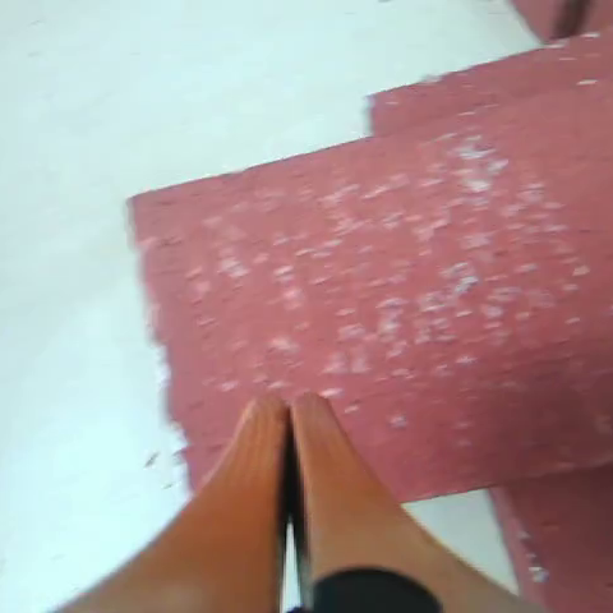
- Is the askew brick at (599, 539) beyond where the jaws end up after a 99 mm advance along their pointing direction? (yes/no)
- No.
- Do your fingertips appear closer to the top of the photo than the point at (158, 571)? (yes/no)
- Yes.
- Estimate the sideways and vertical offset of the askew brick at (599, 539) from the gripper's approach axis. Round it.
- Right: 0.11 m, down: 0.09 m.
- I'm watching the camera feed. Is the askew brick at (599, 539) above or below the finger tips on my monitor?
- Below.
